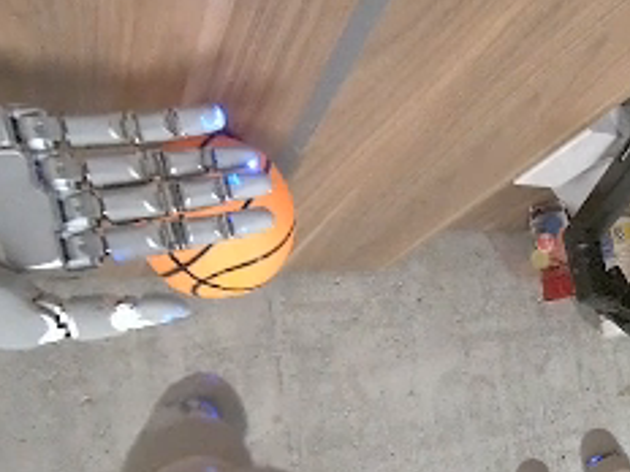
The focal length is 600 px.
What distance is there between point [194, 191] and point [281, 66] (cm)?
Answer: 9.4 centimeters.
Now find how far point [71, 126] is from point [397, 134]. Measure in cm.
Answer: 23.9 centimeters.
More than 30 centimeters between the camera and point [104, 23]?
Answer: Yep.
Does point [71, 126] lie farther from the camera than point [465, 161]?
Answer: Nope.
